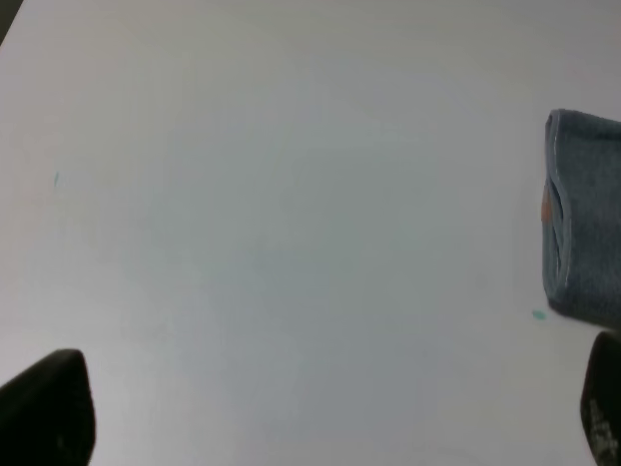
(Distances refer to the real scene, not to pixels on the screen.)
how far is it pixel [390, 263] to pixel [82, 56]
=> 10.8 in or so.
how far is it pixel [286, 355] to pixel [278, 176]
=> 5.1 in or so.
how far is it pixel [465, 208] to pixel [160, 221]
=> 8.2 in or so.
